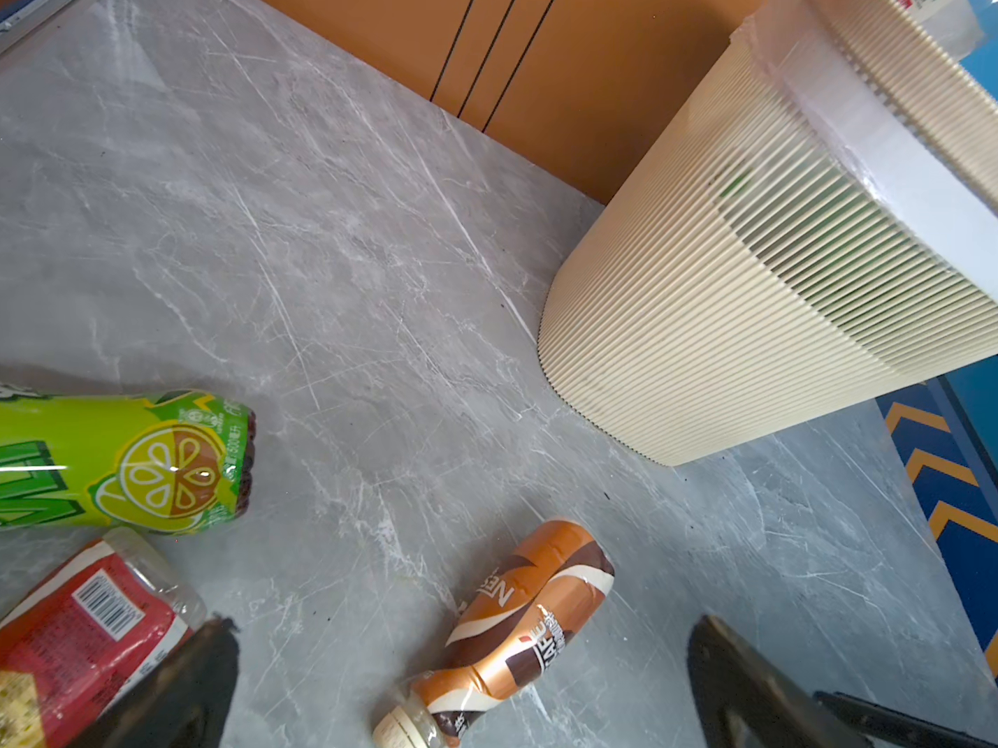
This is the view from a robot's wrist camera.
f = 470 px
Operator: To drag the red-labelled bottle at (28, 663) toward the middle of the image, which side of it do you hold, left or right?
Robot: Right
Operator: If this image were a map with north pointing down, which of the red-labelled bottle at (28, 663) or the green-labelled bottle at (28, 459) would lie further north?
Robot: The red-labelled bottle
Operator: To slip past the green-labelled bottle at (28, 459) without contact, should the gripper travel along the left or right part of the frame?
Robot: Right
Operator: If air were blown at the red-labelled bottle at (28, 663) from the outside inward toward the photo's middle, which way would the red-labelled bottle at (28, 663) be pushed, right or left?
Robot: Right
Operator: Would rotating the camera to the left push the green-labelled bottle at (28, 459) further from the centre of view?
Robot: No
